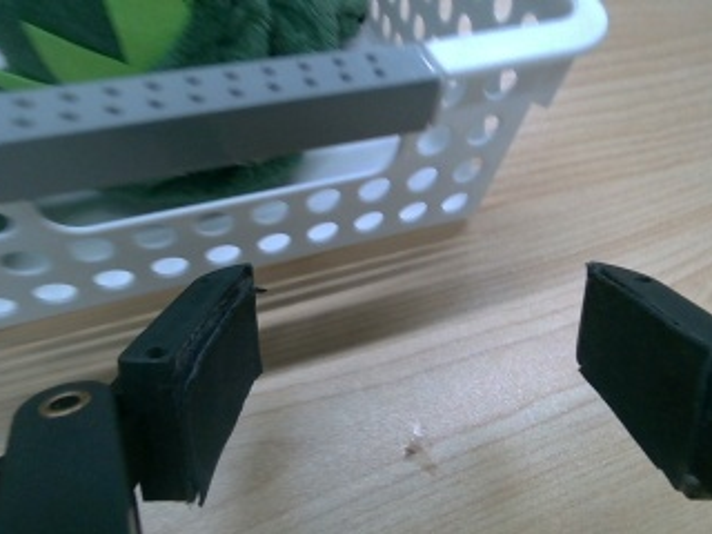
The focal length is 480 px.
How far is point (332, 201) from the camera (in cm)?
12.6
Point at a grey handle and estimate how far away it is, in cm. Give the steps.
Pixel: (70, 139)
Endpoints: (187, 69), (200, 168)
Size in the image = sqrt((200 - 187)^2 + (168 - 69)^2) = 100 px
Actual size ≈ 1.6 cm
Distance = focal length * actual size / size in the image = 480 * 1.6 / 100 = 7.7 cm
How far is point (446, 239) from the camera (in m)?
0.16
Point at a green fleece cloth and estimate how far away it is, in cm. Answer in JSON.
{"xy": [63, 38], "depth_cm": 10.2}
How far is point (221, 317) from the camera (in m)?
0.08
